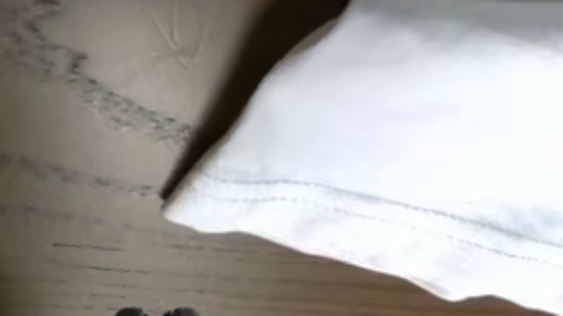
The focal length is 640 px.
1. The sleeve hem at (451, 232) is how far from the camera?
roughly 0.184 m
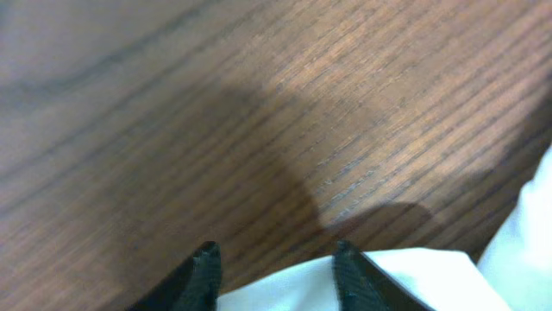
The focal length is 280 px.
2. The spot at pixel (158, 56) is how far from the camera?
roughly 0.112 m
